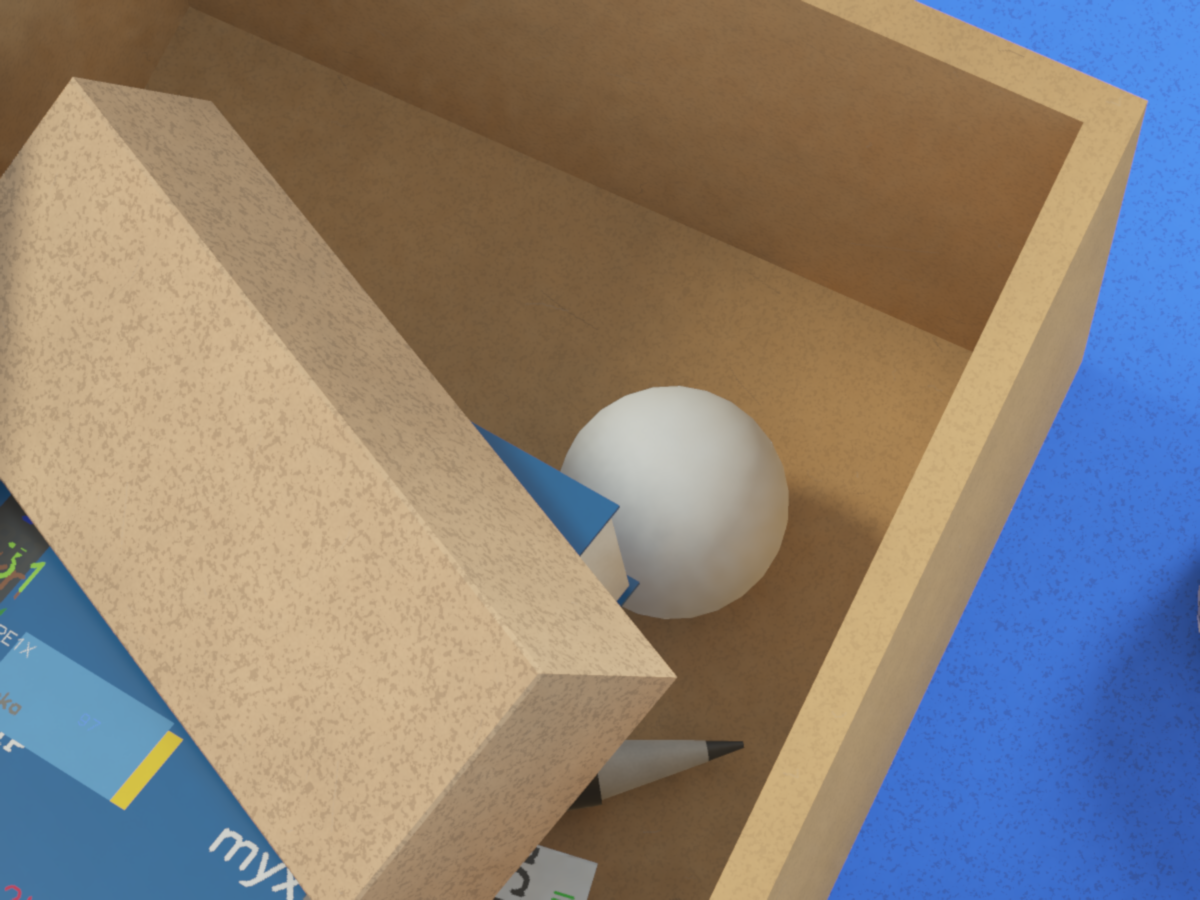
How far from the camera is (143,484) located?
1.047 m

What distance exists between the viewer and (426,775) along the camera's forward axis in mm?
997

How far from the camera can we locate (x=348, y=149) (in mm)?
1226

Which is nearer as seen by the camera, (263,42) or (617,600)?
(617,600)

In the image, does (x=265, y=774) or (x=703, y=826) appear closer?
(x=265, y=774)

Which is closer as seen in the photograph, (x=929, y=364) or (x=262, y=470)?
(x=262, y=470)

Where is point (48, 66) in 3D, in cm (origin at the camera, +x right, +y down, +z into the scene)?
(-13.3, -9.2, 114.5)

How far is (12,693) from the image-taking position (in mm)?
1055

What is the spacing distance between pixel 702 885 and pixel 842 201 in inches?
6.71

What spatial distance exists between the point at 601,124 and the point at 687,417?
0.279ft

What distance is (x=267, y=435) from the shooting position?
1027 millimetres

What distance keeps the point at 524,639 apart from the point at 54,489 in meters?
0.133

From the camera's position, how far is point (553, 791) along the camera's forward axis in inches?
40.33

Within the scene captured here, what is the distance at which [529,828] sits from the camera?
103.1 centimetres

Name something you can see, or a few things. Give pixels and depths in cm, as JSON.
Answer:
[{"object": "ball", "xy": [685, 496], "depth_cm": 113.4}]

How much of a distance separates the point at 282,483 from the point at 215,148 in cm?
10.0

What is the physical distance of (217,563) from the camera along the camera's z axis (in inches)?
40.69

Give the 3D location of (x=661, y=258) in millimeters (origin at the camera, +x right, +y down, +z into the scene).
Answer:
(16, -49, 1216)
